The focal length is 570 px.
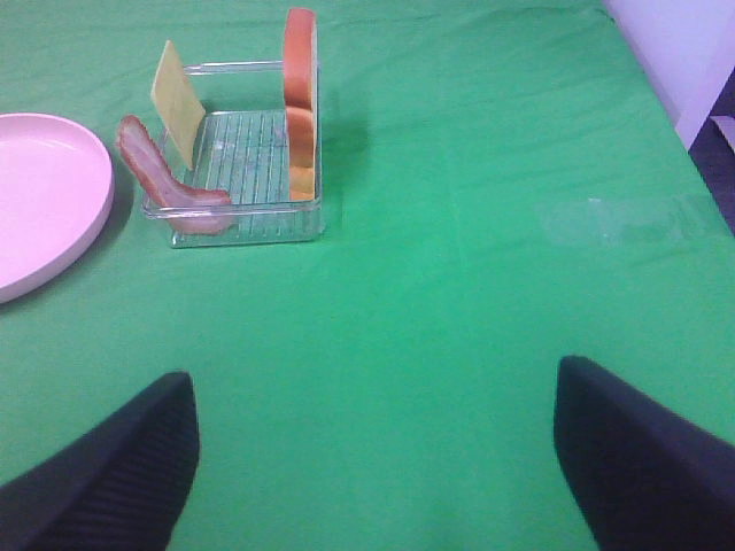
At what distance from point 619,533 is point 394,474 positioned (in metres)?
0.261

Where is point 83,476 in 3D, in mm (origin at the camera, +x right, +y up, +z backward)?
(-38, -30, -78)

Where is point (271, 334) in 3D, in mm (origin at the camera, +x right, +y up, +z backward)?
(-68, -56, -405)

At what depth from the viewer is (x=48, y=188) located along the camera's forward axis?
483 millimetres

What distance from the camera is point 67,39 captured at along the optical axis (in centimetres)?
64.6

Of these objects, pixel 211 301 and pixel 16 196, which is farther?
pixel 16 196

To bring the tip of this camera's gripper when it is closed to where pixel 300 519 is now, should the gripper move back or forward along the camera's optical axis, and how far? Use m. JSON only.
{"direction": "forward", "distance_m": 0.207}

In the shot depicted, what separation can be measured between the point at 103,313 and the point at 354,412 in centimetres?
19.8

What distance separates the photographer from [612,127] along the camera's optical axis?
21.32 inches

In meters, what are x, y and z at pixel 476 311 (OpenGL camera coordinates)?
(0.078, -0.041, -0.414)

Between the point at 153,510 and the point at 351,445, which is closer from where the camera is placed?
the point at 153,510

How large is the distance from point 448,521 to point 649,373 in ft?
0.545

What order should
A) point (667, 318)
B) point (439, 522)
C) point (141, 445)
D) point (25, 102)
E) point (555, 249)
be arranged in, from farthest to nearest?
point (25, 102)
point (555, 249)
point (667, 318)
point (439, 522)
point (141, 445)

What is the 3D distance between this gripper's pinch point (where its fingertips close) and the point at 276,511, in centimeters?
24.6

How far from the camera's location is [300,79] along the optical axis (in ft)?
1.303

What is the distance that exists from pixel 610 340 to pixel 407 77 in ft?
1.118

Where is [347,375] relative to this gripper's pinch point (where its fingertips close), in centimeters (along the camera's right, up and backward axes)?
(-1.4, -4.9, -26.3)

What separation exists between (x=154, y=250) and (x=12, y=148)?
19.0cm

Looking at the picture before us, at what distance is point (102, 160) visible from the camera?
48.9cm

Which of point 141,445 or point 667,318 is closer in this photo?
point 141,445

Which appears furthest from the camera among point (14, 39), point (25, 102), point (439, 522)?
point (14, 39)

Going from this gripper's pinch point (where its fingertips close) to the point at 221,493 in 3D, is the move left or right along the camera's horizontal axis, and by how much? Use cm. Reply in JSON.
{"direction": "left", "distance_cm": 8.6}

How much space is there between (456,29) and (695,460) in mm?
645

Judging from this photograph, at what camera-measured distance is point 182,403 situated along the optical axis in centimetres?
10.9

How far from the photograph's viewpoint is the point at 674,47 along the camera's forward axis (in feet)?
1.939

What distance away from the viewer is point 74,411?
372 millimetres

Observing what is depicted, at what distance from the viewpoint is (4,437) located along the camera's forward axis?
1.186 ft
